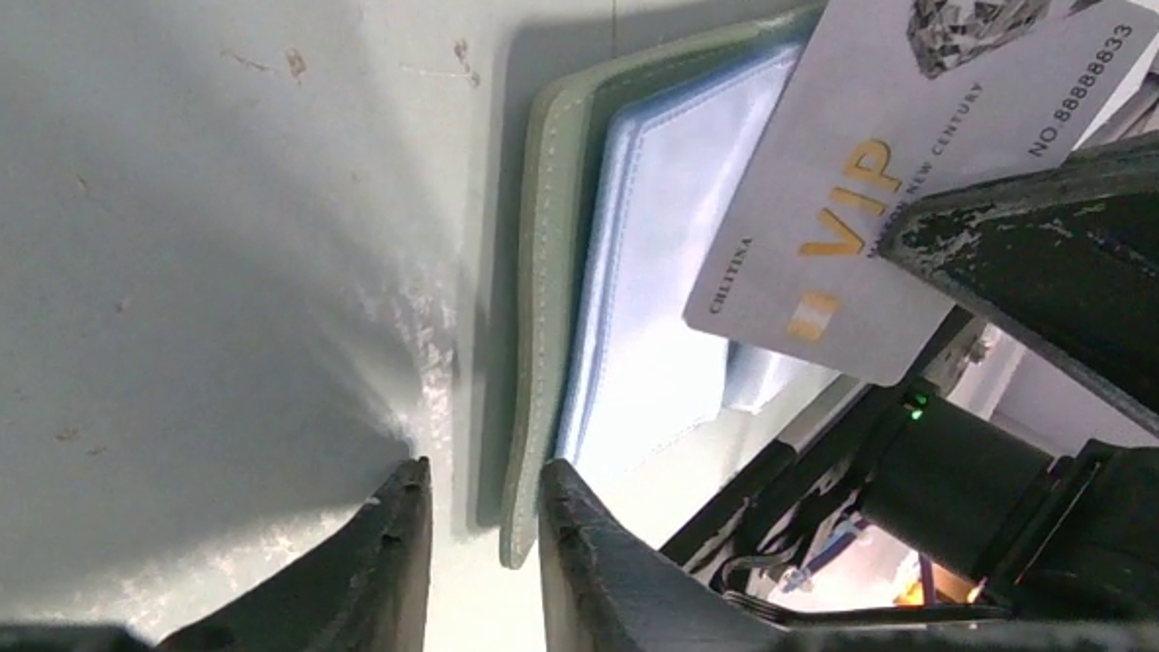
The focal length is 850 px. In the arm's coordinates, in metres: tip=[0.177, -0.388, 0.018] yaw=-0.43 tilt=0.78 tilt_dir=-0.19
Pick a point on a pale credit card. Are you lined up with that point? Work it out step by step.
Pale credit card: pixel (970, 51)
Going straight down, the gripper lands at: (445, 451)
Error right in the picture: about 0.103 m
Error up in the picture: about 0.056 m
Picture right, in the arm's axes = (cos(yaw), sin(yaw)) = (cos(-0.43), sin(-0.43)) = (0.909, -0.417)
Picture up, in the arm's axes = (-sin(yaw), cos(yaw)) = (0.417, 0.909)
Move = error right * picture right + error up * picture up = 0.103 * (0.909, -0.417) + 0.056 * (0.417, 0.909) = (0.117, 0.008) m
Goal = tip + move = (0.177, -0.388) + (0.117, 0.008) = (0.294, -0.380) m
Length of the move = sqrt(0.117^2 + 0.008^2) = 0.117 m
Lined up (within 0.02 m)? 0.117 >= 0.02, so no
